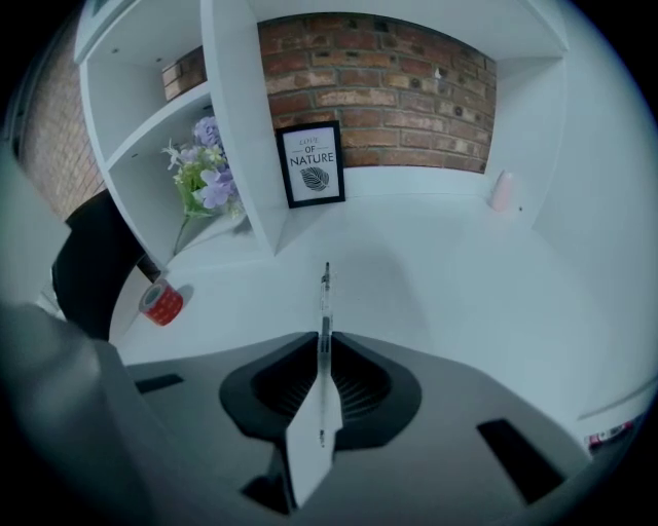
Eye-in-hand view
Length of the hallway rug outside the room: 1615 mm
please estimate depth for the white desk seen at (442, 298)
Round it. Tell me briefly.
Maybe 16 cm.
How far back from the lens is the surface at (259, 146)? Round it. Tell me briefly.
21 cm from the camera.
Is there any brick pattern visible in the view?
yes, there is
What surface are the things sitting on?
a white desk with shelves
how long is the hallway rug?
The hallway rug is 1615 mm long.
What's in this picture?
A gripper camera view of a white desk with built-in shelves, showing a pen at the gripper, a roll of red tape, purple flowers and a framed print against a brick-patterned back.
